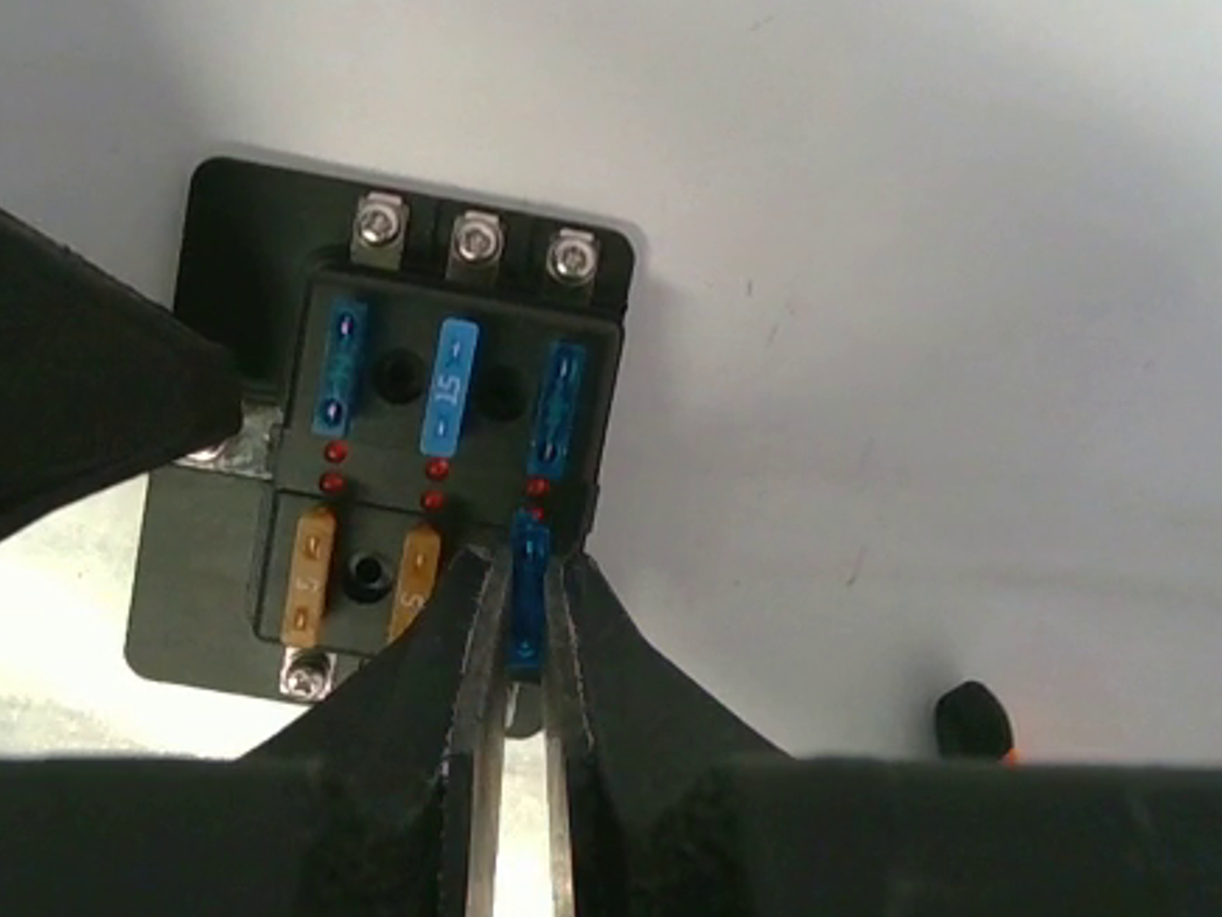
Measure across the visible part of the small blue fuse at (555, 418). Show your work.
Real size ≈ 2.0 cm
Opposite edges: (544, 475), (570, 343)
Size in pixels = √((570 - 544)² + (475 - 343)²) = 135 px
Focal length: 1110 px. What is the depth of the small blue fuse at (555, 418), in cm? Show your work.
Distance = focal length · real size / size in pixels = 1110 · 2.0 / 135 = 16.4 cm
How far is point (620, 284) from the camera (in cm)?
17.7
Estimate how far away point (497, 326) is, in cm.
16.6
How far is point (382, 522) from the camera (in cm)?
17.0
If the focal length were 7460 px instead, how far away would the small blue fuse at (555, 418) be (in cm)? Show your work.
Distance = focal length · real size / size in pixels = 7460 · 2.0 / 135 = 110.5 cm
